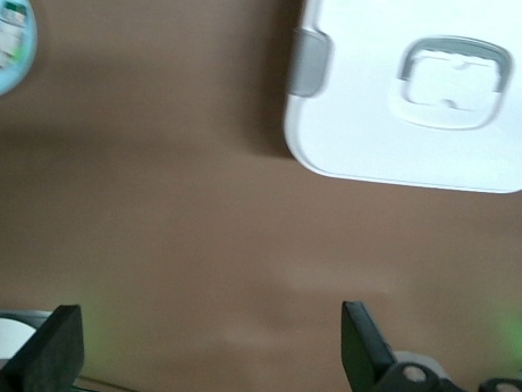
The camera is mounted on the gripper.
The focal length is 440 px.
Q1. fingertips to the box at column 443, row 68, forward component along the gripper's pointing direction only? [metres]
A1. About 0.301m

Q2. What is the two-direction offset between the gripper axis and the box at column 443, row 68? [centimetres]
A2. 21.8cm right, 11.7cm up

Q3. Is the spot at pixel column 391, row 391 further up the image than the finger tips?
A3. No

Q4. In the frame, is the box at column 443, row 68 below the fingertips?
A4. No

